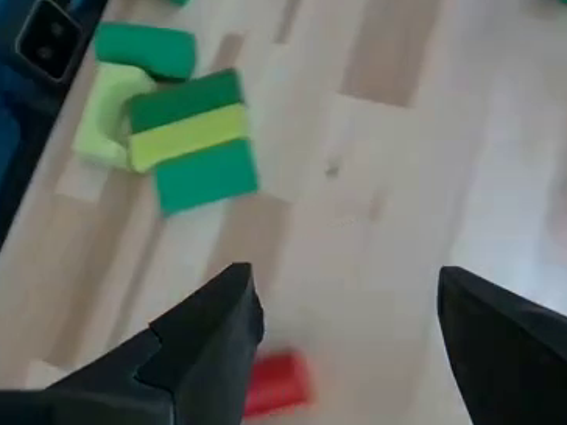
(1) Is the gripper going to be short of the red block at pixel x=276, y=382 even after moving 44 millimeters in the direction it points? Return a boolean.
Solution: True
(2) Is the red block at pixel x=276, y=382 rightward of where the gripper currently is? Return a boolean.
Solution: False
